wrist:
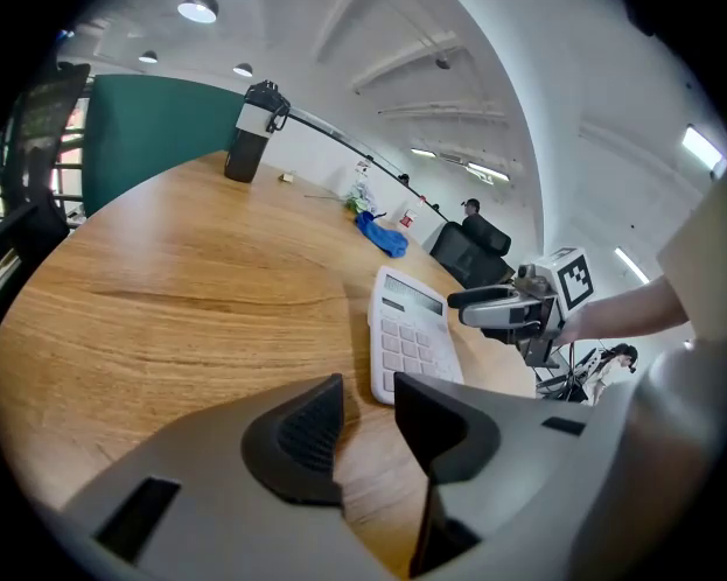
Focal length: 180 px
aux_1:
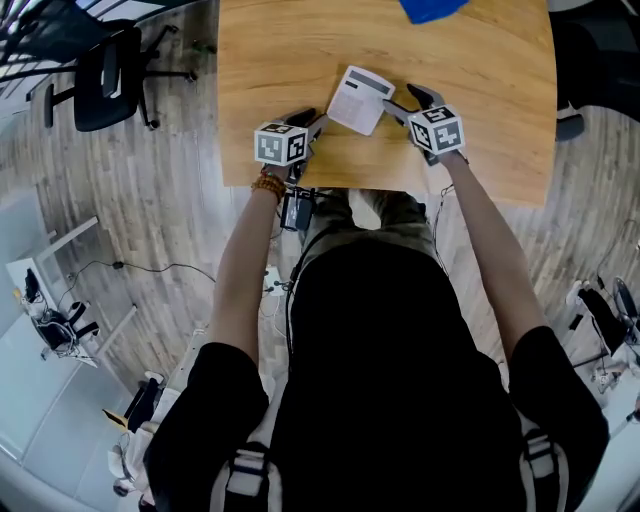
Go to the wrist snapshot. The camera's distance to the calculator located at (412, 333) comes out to 6.8 in.
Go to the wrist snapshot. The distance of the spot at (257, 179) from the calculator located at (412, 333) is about 19.4 in.
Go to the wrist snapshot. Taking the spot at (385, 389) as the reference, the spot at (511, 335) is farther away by 3.4 in.
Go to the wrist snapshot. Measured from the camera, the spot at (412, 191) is 34.7 in away.
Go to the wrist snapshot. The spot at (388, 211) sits 36.1 in from the camera.
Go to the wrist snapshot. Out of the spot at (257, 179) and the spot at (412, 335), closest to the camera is the spot at (412, 335).
